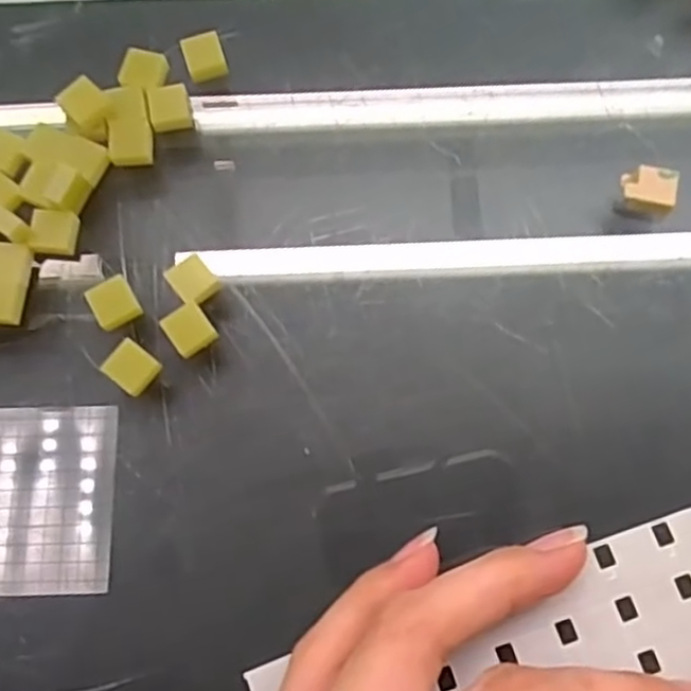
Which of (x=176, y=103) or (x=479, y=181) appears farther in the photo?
(x=479, y=181)

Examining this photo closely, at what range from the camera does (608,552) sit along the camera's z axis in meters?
0.168

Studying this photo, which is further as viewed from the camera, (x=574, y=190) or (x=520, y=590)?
(x=574, y=190)

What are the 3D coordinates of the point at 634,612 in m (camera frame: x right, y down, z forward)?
(0.065, 0.060, 0.164)

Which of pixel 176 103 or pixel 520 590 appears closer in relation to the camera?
pixel 520 590

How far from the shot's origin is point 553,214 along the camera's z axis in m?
0.984

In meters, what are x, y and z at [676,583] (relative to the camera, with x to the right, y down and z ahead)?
(0.075, 0.054, 0.166)

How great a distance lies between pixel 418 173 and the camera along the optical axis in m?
1.003

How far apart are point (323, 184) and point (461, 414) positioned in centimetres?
86.8

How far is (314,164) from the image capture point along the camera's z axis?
39.34 inches

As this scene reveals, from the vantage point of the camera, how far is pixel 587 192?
3.143 ft

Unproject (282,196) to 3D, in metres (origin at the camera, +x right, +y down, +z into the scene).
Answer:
(-0.086, -0.204, 1.008)

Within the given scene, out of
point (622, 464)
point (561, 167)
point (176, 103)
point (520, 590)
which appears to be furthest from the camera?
point (561, 167)

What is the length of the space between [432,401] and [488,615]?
0.172 ft

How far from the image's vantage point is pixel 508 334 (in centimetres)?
18.1

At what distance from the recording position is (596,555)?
0.550 ft

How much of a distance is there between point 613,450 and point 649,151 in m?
0.810

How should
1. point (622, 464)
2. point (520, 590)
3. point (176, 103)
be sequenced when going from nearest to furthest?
point (520, 590)
point (622, 464)
point (176, 103)

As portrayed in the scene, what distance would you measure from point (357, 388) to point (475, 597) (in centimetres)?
5.8

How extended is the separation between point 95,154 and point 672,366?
0.156 meters

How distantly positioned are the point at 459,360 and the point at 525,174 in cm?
85.3

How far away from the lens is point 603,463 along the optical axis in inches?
6.78

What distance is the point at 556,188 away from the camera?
38.18 inches
